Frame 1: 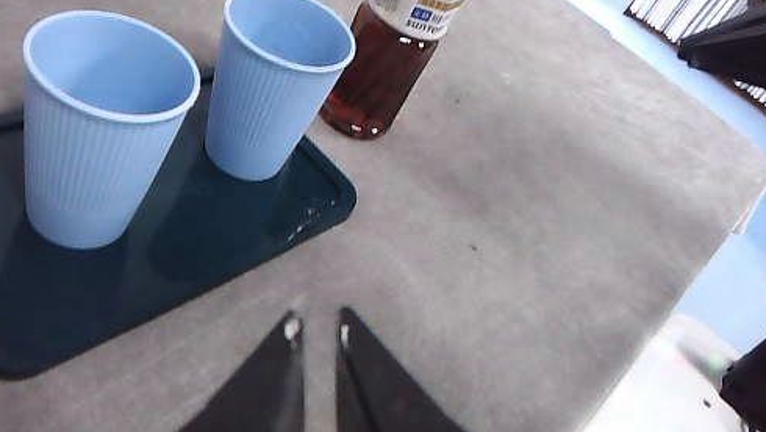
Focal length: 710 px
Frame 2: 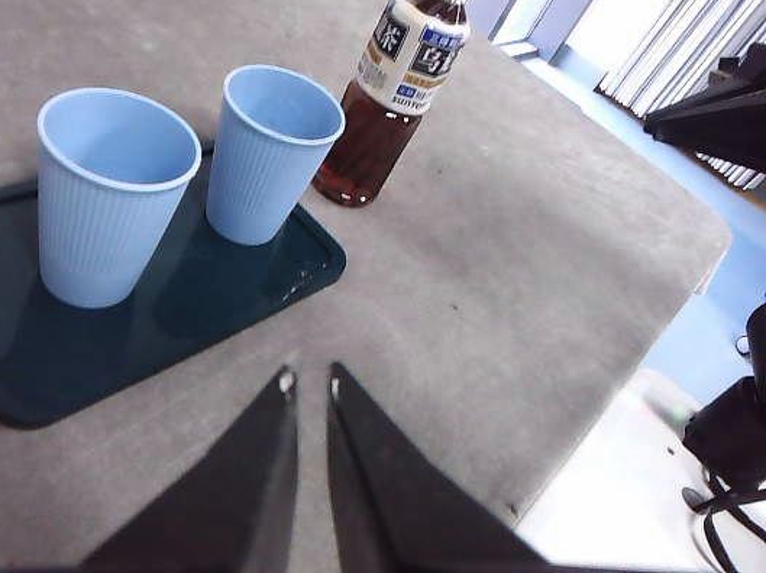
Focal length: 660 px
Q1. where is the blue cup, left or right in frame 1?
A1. left

